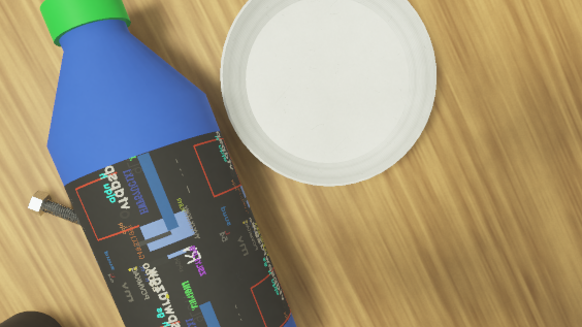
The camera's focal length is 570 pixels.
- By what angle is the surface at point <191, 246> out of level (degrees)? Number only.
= 19
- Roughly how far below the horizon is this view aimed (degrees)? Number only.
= 88
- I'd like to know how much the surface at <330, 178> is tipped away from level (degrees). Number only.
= 54
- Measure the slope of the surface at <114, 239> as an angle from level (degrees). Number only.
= 28
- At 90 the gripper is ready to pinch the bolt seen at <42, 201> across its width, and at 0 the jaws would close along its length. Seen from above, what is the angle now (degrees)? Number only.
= 22
